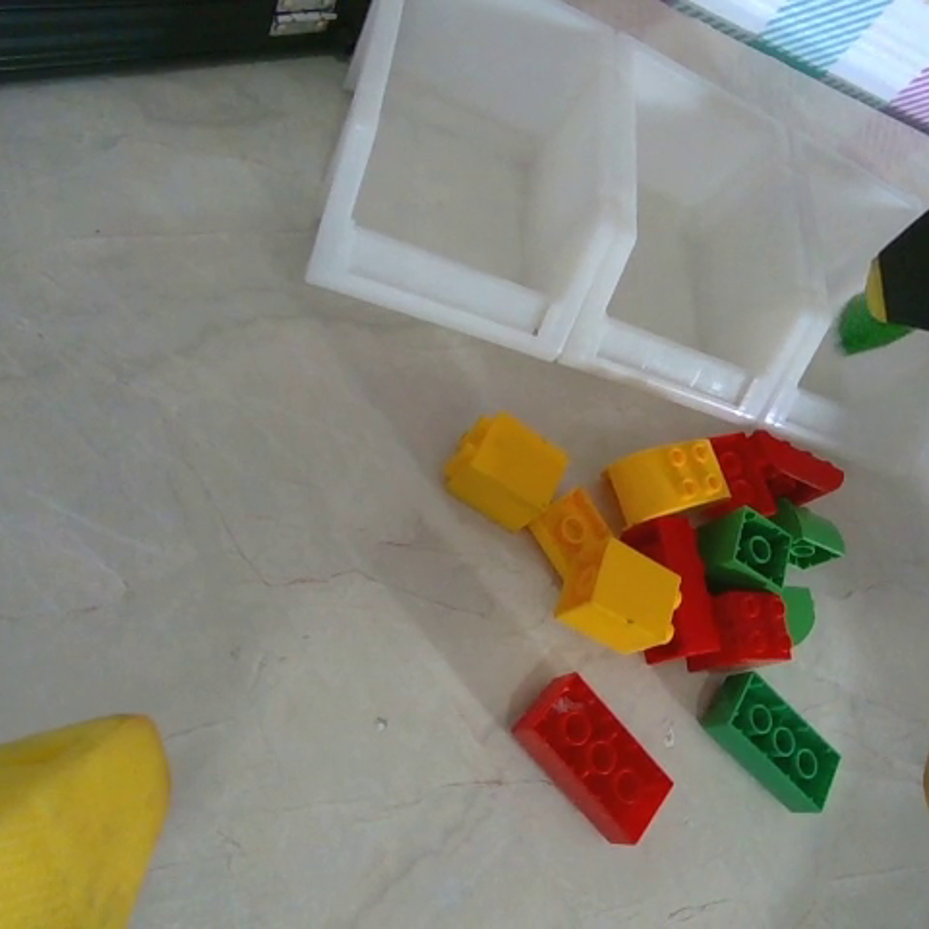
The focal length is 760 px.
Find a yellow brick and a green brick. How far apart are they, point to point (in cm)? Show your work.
Yellow brick: pixel (504, 469), depth ~ 32.3 cm
Green brick: pixel (763, 734), depth ~ 35.5 cm
Difference across the image ~ 17.3 cm
Depth difference = 35.5 - 32.3 = 3.2 cm
Total distance = sqrt(difference across the image**2 + depth difference**2) = sqrt(17.3**2 + 3.2**2) = 17.6 cm
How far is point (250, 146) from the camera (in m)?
0.357
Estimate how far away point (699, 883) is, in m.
0.330
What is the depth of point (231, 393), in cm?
30.9
